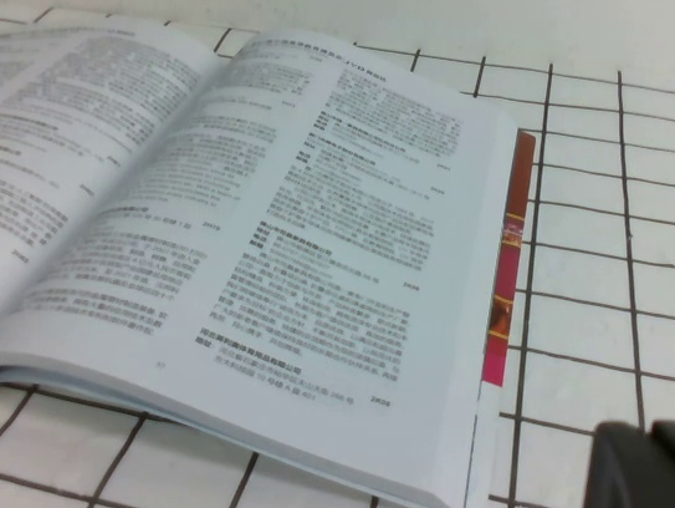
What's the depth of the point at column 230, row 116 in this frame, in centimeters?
39.7 centimeters.
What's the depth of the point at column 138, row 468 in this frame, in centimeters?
28.7 centimeters.
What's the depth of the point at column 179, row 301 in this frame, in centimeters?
29.2 centimeters.
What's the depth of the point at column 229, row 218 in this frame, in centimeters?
33.3 centimeters.
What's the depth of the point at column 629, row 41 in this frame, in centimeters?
54.3 centimeters.
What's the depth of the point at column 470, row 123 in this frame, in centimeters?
46.5 centimeters.
